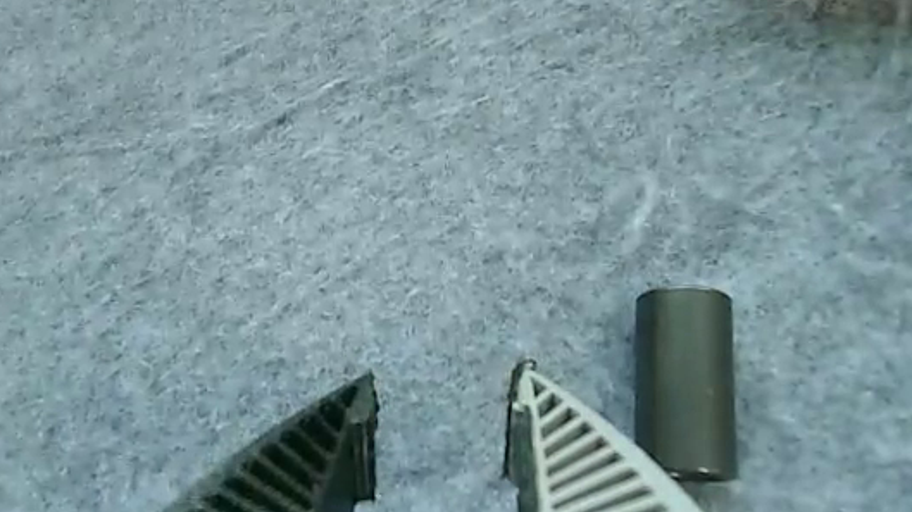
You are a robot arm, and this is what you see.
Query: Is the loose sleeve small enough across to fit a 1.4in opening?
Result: yes
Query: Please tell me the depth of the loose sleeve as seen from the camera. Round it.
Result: ~5in
